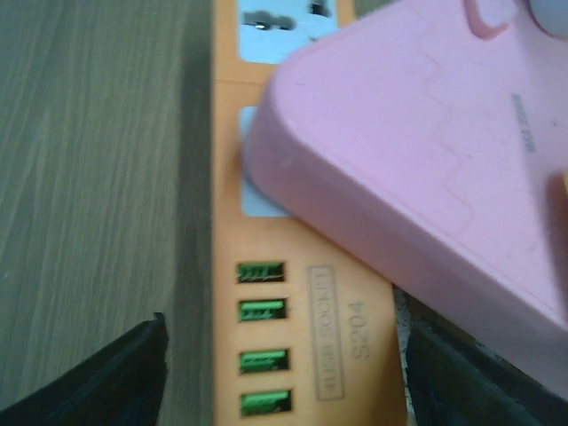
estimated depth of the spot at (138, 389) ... 0.078m
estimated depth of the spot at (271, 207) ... 0.094m
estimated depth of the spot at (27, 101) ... 0.168m
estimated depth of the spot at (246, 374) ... 0.084m
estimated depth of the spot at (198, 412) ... 0.122m
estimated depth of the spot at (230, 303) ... 0.087m
